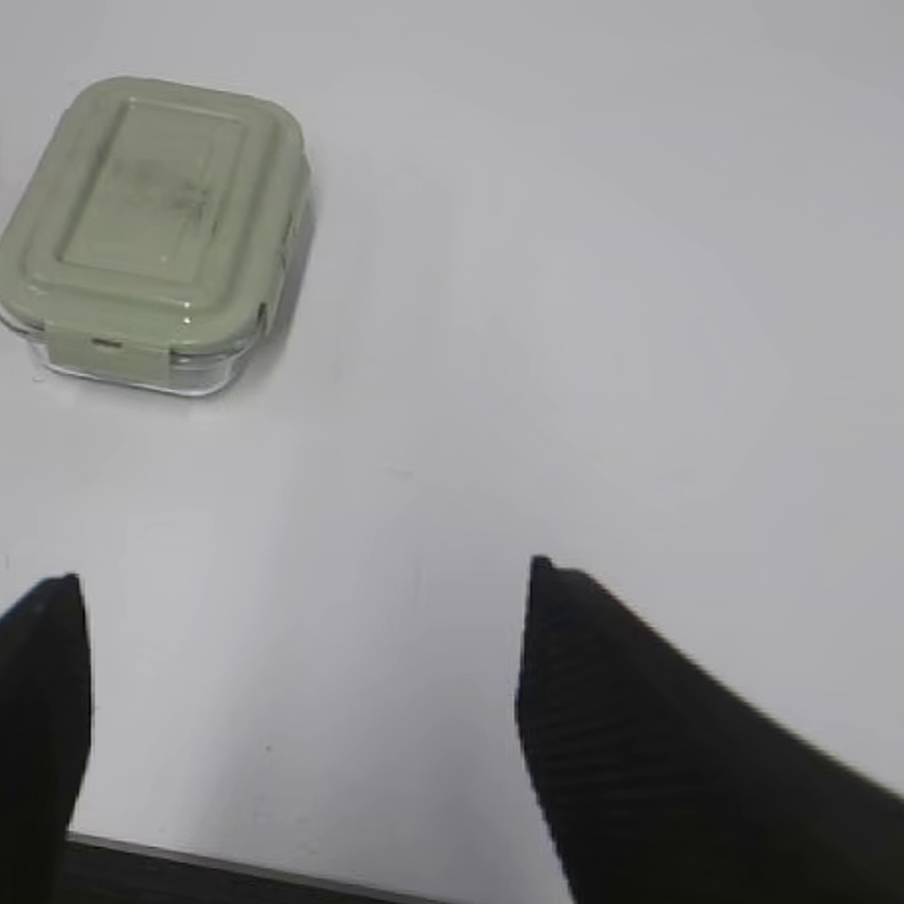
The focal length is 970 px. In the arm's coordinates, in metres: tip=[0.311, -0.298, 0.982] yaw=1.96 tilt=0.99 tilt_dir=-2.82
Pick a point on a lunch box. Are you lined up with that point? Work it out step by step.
Lunch box: at (153, 230)
Spot straight below the gripper: (236, 890)
Gap right in the image ≈ -0.041 m
Gap up in the image ≈ 0.227 m
Image right, in the arm's axes = (cos(yaw), sin(yaw)) = (cos(1.96), sin(1.96)) = (-0.379, 0.925)
Image up, in the arm's axes = (-sin(yaw), cos(yaw)) = (-0.925, -0.379)
Move = gap right · image right + gap up · image up = -0.041 · (-0.379, 0.925) + 0.227 · (-0.925, -0.379) = (-0.194, -0.124) m
New position = tip + move = (0.311, -0.298) + (-0.194, -0.124) = (0.117, -0.422) m
Distance to move = √((-0.194)² + (-0.124)²) = 0.230 m
Lined up (within 0.02 m)? 0.230 ≥ 0.02, so no
